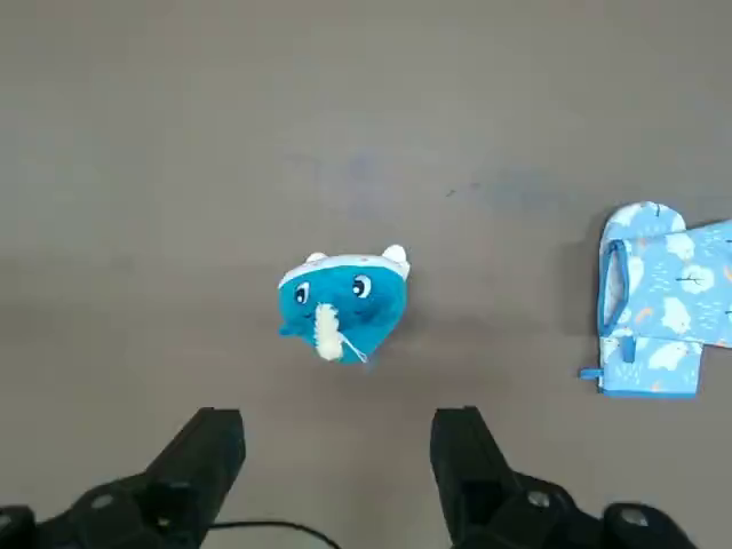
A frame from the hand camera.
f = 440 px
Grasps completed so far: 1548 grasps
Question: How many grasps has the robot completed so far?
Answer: 1548 grasps

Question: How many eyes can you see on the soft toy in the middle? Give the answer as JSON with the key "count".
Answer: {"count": 2}

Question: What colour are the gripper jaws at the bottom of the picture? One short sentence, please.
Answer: The gripper jaws are black.

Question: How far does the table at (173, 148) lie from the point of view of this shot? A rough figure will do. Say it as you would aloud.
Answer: twenty-four inches

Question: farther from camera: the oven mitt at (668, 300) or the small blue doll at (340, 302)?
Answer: the oven mitt

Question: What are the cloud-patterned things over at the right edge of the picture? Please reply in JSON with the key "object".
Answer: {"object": "oven mitts"}

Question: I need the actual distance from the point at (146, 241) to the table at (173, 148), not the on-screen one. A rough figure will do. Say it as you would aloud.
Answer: five inches

